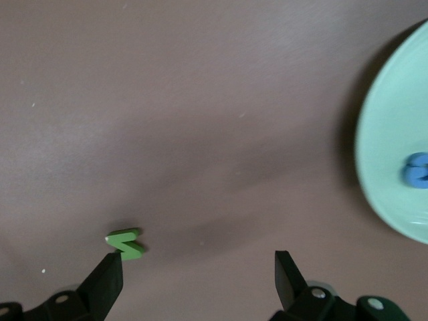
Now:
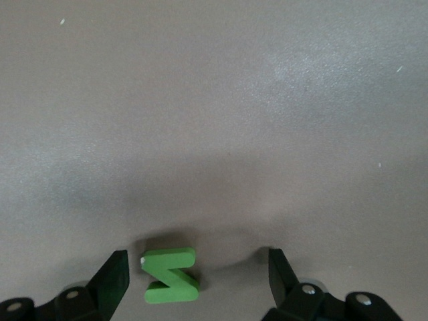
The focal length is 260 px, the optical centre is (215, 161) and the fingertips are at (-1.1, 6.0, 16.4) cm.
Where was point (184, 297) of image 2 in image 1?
[132, 256]
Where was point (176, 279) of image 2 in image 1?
[127, 247]
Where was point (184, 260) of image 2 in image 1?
[130, 237]
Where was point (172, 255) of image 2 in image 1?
[123, 234]
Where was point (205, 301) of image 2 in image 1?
[148, 259]
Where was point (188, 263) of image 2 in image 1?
[132, 238]
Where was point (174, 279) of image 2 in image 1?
[126, 247]
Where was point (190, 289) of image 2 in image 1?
[135, 252]
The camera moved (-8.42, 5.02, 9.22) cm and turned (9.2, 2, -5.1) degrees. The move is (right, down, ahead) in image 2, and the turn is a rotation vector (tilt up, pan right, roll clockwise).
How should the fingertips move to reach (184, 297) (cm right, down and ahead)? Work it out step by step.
In image 1: (132, 256)
Lens distortion: small
Corrected for the turn = (132, 256) rotated by (-9.2, -2, 5.1) degrees = (104, 299)
Disparity in x = 104 - 184 = -80 px
Pixels from centre = 104 - 215 = -111 px
Depth = (focal length * move right - pixels from centre * move ahead) / disparity = (260 * (-8.42) - (-111) * 9.22) / (-80) = (-2189.2 - (-1023.42)) / (-80) = -1165.78 / (-80) = 14.6 cm
Right of the camera = (x - centre x) * depth / focal length = (184 - 215) * 14.6 / 260 = -1.7 cm
Down from the camera = (y - centre y) * depth / focal length = (297 - 161) * 14.6 / 260 = 7.6 cm
Offset = (right, down, depth) - fingertips = (-1.7, 7.6, 14.6) - (-1.1, 6.0, 16.4) = (-0.6, 1.6, -1.8) cm
Is that point where the fingertips would close? maybe
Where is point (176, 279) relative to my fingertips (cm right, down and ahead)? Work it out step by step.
In image 1: (127, 247)
Lens distortion: small
Corrected for the turn = (127, 247) rotated by (-9.2, -2, 5.1) degrees = (100, 288)
Disparity in x = 100 - 176 = -76 px
Pixels from centre = 100 - 215 = -115 px
Depth = (focal length * move right - pixels from centre * move ahead) / disparity = (260 * (-8.42) - (-115) * 9.22) / (-76) = (-2189.2 - (-1060.3)) / (-76) = -1128.9 / (-76) = 14.9 cm
Right of the camera = (x - centre x) * depth / focal length = (176 - 215) * 14.9 / 260 = -2.2 cm
Down from the camera = (y - centre y) * depth / focal length = (279 - 161) * 14.9 / 260 = 6.8 cm
Offset = (right, down, depth) - fingertips = (-2.2, 6.8, 14.9) - (-1.1, 6.0, 16.4) = (-1.1, 0.8, -1.5) cm
Is that point where the fingertips would close? yes
